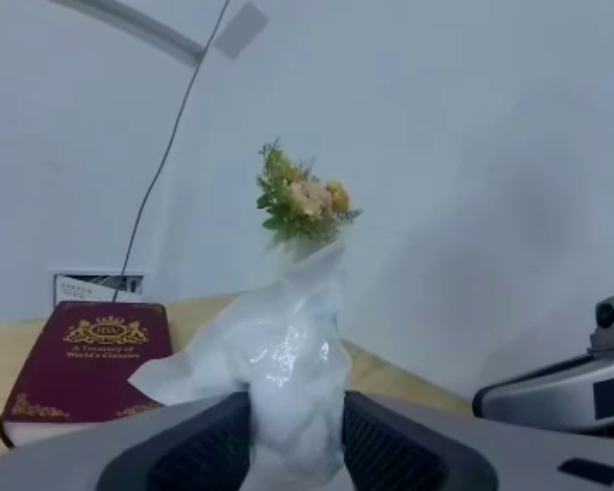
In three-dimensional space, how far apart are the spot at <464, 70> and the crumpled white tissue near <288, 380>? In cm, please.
My estimate is 58.5 centimeters.

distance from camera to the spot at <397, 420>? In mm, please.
Roughly 67 millimeters from the viewpoint.

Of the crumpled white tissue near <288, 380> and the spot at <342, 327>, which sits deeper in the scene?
Farther: the spot at <342, 327>

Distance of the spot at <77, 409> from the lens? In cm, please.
13.9 centimeters, roughly.

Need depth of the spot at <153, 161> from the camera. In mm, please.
I'd say 747 millimeters.

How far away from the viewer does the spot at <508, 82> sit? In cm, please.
35.9 centimeters.

